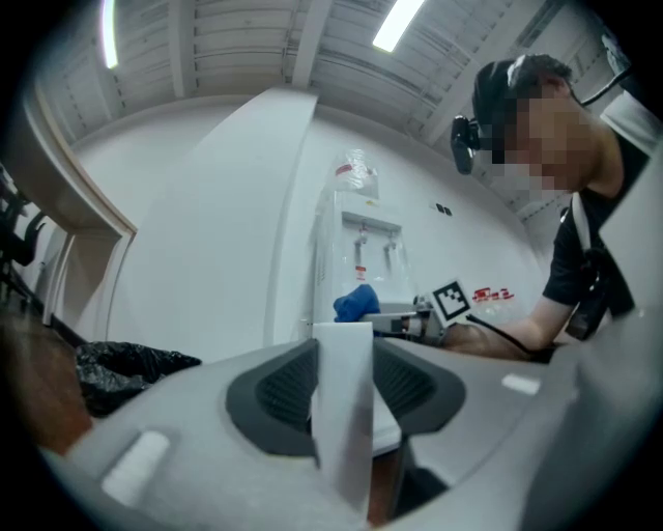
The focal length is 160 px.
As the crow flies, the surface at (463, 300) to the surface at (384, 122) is 94.6 in.
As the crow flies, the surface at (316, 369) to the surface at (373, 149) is 68.5 in.
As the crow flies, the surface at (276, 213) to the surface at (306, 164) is 27.2 in.
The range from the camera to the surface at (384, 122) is 63.0 in.
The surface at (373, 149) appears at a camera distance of 51.6 in.
